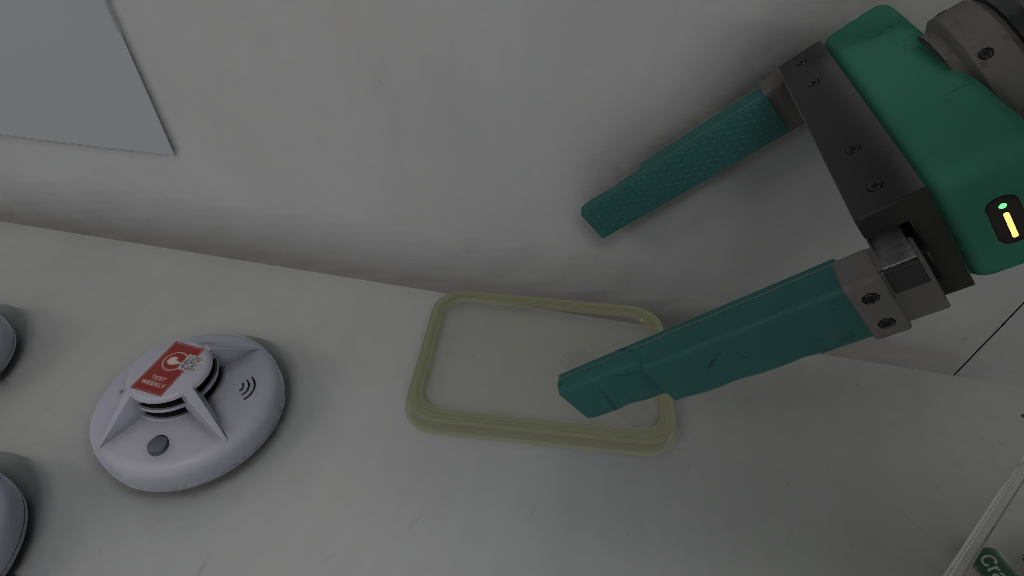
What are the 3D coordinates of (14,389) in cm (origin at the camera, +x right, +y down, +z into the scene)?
(-30.6, 6.2, 32.9)

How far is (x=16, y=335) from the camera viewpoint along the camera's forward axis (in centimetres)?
36.0

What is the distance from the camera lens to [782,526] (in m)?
0.281

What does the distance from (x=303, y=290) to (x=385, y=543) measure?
20.3 centimetres

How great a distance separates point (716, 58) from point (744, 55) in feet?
0.046

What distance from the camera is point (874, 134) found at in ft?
0.607

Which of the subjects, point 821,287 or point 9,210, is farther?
point 9,210

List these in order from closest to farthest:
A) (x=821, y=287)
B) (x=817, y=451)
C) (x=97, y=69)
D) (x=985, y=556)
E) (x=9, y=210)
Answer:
(x=821, y=287) < (x=985, y=556) < (x=817, y=451) < (x=97, y=69) < (x=9, y=210)

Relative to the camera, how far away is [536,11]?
29.0 cm

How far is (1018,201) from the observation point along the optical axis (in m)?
0.153

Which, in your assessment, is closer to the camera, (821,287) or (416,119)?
(821,287)

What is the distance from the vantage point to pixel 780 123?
0.911ft

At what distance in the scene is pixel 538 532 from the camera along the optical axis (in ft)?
0.902

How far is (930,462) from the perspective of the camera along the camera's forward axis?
0.310 m

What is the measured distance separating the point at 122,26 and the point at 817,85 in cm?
39.9

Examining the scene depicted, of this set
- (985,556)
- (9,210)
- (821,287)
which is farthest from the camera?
(9,210)

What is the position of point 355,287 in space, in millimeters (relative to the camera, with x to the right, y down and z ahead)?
(-118, 0, 403)

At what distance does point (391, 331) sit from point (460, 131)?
0.143m

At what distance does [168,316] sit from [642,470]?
0.334 metres

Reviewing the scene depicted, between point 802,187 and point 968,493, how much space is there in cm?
19.4

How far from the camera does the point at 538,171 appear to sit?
14.03 inches

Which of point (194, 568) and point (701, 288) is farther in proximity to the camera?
point (701, 288)

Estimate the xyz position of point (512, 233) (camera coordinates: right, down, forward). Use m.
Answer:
(0.000, -0.040, 0.395)
